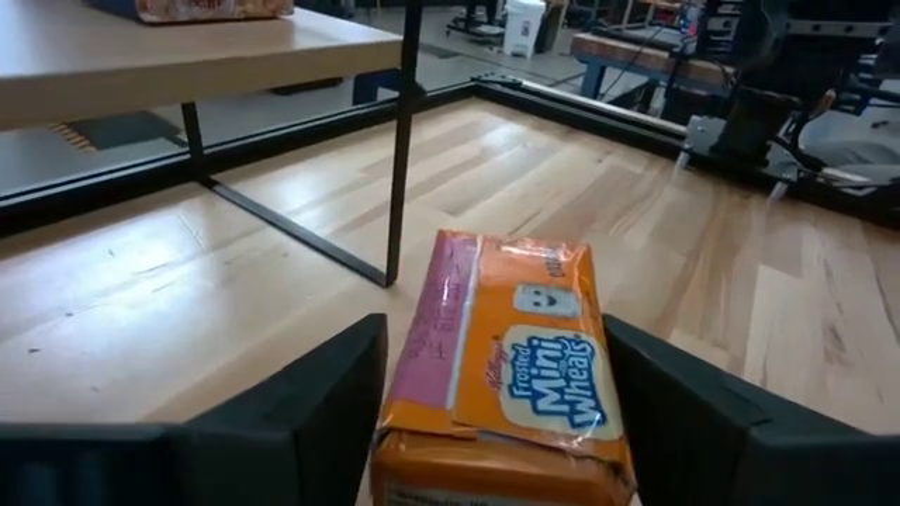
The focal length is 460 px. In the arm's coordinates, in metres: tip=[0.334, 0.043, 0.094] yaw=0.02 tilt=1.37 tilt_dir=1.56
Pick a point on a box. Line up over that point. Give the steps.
Box: pixel (509, 380)
Going straight down, the gripper lands at: (495, 336)
Error right in the picture ≈ -0.003 m
Error up in the picture ≈ -0.027 m
Picture right, in the arm's axes = (cos(yaw), sin(yaw)) = (cos(0.02), sin(0.02)) = (1.000, 0.020)
Picture up, in the arm's axes = (-sin(yaw), cos(yaw)) = (-0.020, 1.000)
Move = error right × picture right + error up × picture up = -0.003 × (1.000, 0.020) + (-0.027) × (-0.020, 1.000) = (-0.002, -0.027) m
Goal = tip + move = (0.334, 0.043) + (-0.002, -0.027) = (0.332, 0.016) m
Distance to move = √((-0.002)² + (-0.027)²) = 0.027 m
Lined up before moving (within 0.02 m)? 0.027 ≥ 0.02, so no
